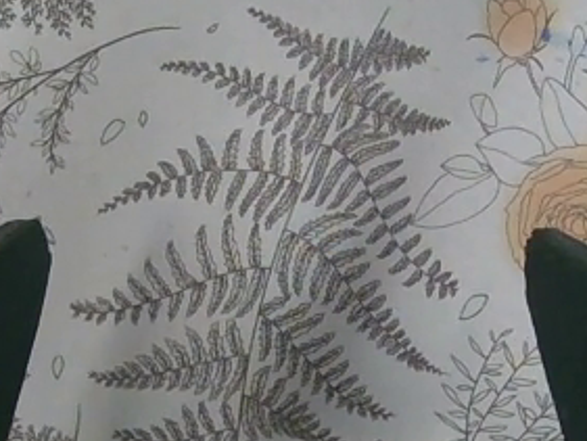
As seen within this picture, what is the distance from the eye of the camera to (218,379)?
0.230 metres

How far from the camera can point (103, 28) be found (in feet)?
0.722

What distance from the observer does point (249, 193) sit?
223 mm

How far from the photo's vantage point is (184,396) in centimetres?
23.1

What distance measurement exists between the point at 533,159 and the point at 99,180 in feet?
0.386

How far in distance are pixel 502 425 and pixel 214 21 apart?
134mm

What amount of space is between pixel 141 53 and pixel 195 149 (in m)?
0.030

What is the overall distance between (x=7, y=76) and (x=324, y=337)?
11.3 centimetres

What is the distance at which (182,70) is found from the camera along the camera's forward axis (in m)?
0.220

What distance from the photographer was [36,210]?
22.7 cm

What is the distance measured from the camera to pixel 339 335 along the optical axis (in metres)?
0.227

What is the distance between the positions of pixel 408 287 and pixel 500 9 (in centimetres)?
7.8

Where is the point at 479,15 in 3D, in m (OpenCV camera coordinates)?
(0.049, -0.054, 0.214)

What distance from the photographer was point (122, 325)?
0.754ft

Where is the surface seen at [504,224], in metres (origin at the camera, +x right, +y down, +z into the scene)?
(0.056, 0.001, 0.221)

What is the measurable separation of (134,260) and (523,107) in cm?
11.3

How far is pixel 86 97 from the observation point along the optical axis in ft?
0.730

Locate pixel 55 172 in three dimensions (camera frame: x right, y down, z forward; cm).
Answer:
(-6.6, -1.3, 22.6)
